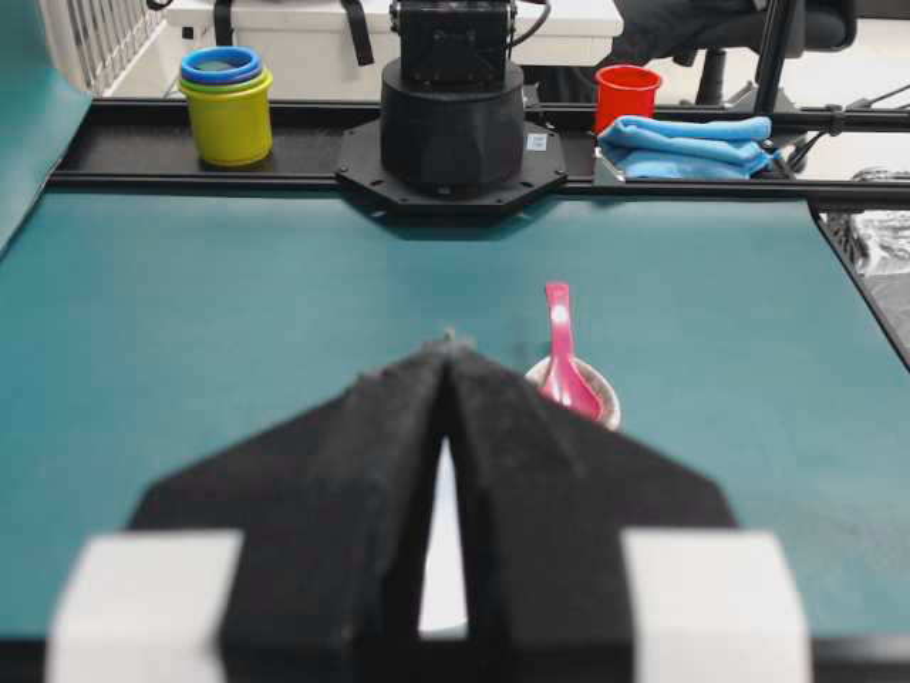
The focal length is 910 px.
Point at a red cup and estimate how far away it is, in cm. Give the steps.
Position in the image: (626, 96)
Edges: (595, 99), (654, 99)
Size in pixels = 654 - 595 = 59 px
True size ≈ 5.7 cm
Depth = focal length · true size / size in pixels = 910 · 5.7 / 59 = 87.9 cm
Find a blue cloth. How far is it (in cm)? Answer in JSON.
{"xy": [686, 143], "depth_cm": 82.1}
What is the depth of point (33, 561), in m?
0.421
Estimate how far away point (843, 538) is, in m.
0.441
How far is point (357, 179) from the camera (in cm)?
73.2
